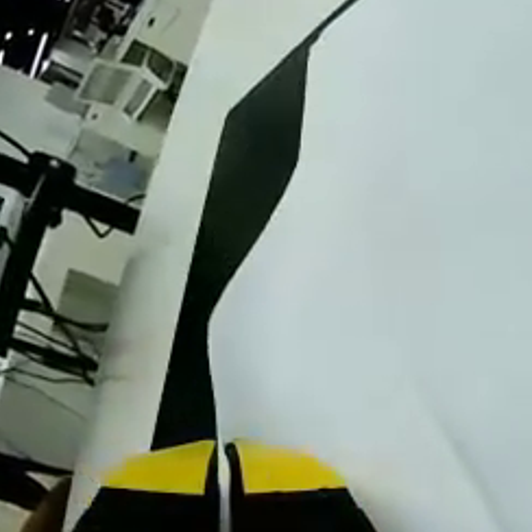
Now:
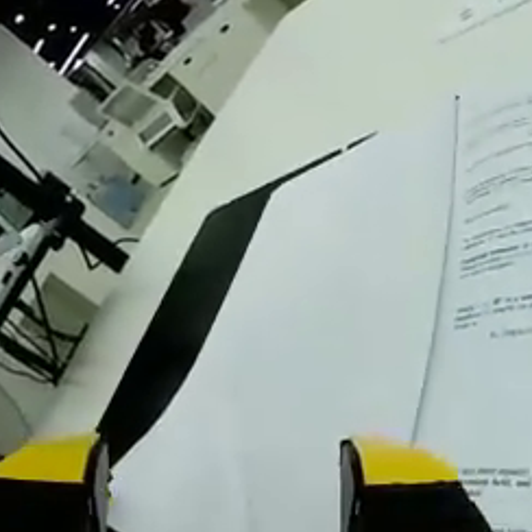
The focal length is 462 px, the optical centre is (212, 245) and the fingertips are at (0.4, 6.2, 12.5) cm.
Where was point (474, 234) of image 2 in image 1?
out of view
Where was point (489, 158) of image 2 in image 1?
out of view
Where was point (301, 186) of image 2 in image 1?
[350, 22]
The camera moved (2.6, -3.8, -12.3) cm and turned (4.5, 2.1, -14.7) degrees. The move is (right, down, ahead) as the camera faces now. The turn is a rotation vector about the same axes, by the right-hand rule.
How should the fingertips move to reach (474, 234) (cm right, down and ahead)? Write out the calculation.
Match in image 1: out of view, so can't triangulate
Depth ~ 18.5 cm
Right of the camera ~ 11.8 cm
Down from the camera ~ -0.5 cm
Offset = (right, down, depth) - fingertips = (11.8, -0.5, 18.5) - (0.4, 6.2, 12.5) = (11.4, -6.7, 6.0) cm
Between the fingers? no
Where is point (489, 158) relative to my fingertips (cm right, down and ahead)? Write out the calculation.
Match in image 1: out of view, so can't triangulate
Depth ~ 20.4 cm
Right of the camera ~ 14.2 cm
Down from the camera ~ -4.5 cm
Offset = (right, down, depth) - fingertips = (14.2, -4.5, 20.4) - (0.4, 6.2, 12.5) = (13.8, -10.7, 7.9) cm
Between the fingers? no
